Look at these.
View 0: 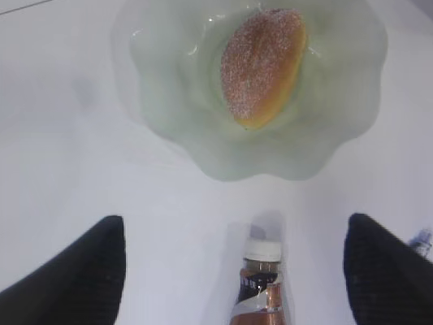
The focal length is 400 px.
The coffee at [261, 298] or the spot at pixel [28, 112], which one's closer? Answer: the coffee at [261, 298]
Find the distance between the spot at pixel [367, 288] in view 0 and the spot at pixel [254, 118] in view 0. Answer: around 24.9 cm
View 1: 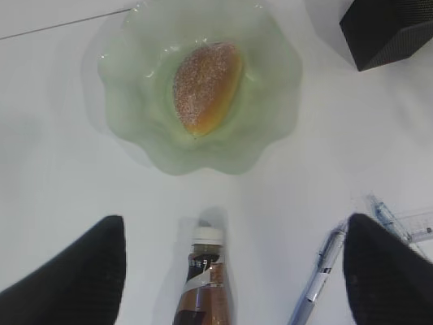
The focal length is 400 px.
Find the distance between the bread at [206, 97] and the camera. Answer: around 41.2 cm
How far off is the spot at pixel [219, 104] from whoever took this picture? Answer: around 42.2 cm
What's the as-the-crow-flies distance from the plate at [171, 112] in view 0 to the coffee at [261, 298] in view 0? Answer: around 17.6 cm
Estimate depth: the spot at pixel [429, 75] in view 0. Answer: around 38.4 cm
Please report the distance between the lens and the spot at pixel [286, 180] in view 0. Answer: around 38.1 cm
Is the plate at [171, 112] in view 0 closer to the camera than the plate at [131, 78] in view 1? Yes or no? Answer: yes
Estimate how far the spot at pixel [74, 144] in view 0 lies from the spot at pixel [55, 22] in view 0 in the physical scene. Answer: around 12.4 cm
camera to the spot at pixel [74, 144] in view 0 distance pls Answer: around 39.3 cm
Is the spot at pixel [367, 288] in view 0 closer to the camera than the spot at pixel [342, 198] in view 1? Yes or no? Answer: yes
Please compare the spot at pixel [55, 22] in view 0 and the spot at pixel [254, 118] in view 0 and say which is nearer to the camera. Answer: the spot at pixel [254, 118] in view 0
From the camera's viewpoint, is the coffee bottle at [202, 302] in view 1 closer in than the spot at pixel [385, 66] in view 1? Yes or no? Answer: yes
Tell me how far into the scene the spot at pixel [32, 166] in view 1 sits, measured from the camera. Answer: around 45.4 cm
